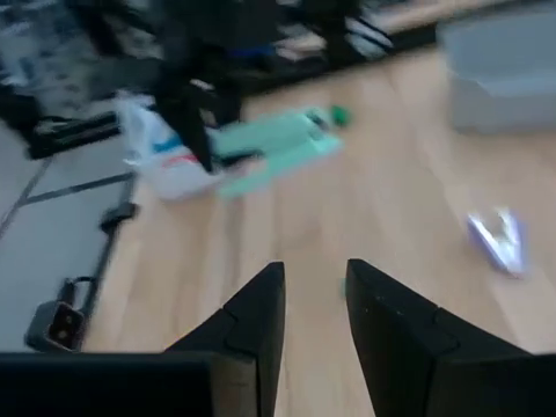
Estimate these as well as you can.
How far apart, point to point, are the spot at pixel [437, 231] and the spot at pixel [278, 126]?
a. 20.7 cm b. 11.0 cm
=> a
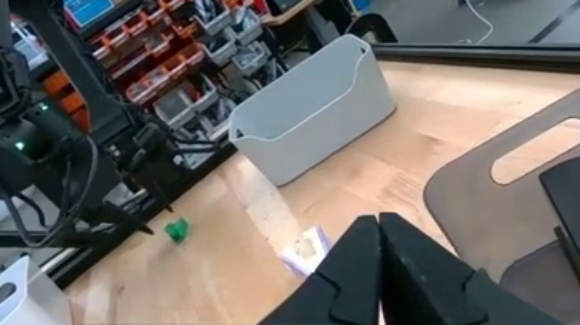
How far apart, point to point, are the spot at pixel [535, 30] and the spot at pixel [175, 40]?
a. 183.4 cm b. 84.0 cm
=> a
